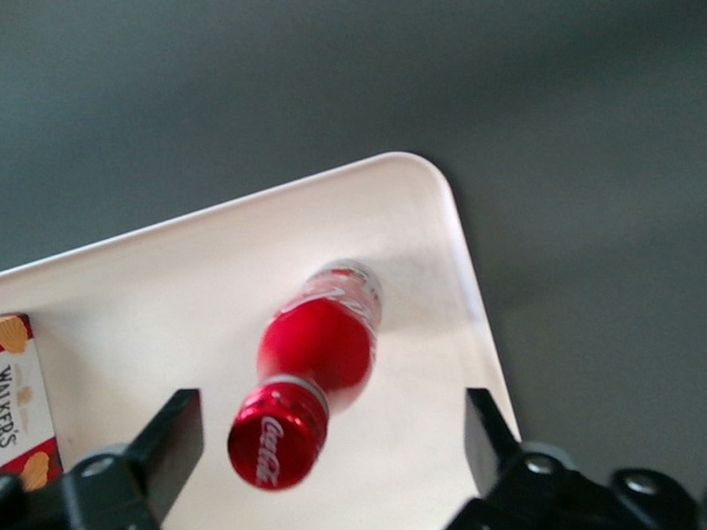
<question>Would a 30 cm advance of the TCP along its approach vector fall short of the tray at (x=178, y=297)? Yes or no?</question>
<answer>no</answer>
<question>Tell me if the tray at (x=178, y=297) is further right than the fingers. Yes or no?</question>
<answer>no</answer>
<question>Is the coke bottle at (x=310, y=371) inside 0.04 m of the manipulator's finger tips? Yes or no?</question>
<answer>yes</answer>
